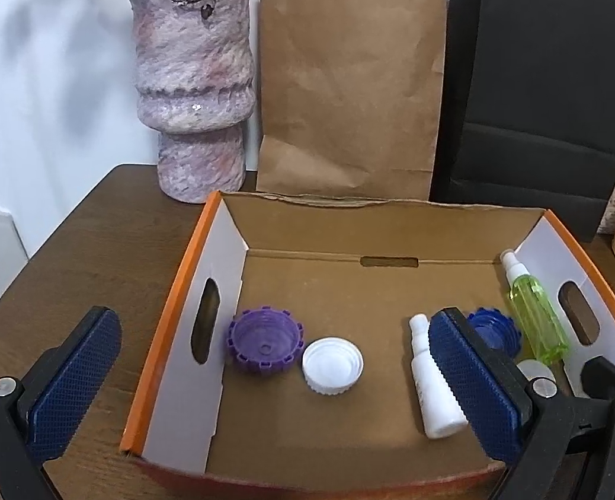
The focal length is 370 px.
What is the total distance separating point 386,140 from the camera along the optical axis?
1.234 feet

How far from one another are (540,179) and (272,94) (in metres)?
0.325

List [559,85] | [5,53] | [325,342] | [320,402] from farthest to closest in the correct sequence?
[5,53], [559,85], [325,342], [320,402]

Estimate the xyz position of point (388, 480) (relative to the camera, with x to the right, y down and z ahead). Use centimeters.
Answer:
(5.2, 14.4, 19.0)

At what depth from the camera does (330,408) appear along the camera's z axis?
0.228m

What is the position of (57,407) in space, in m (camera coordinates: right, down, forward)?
(-0.054, 0.038, 0.063)

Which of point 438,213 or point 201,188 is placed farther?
point 201,188

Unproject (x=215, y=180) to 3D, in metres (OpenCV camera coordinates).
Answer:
(-0.101, -0.076, 0.389)

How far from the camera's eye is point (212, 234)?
267 mm

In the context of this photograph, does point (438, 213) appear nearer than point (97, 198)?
Yes

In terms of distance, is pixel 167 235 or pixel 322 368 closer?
pixel 322 368

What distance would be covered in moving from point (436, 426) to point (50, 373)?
0.683 ft

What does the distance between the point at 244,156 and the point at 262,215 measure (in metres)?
0.144

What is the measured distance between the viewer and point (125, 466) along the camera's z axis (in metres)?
0.178

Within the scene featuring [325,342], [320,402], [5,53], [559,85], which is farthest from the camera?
[5,53]

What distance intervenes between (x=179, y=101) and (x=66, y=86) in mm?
276

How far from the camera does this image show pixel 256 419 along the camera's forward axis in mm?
217

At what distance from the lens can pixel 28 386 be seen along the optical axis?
0.198 ft

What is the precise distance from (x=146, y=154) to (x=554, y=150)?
539 millimetres

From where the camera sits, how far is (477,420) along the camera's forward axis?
7.8cm

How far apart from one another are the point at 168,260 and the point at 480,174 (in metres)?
0.331

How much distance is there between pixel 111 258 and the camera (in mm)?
321

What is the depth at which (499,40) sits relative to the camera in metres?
0.271
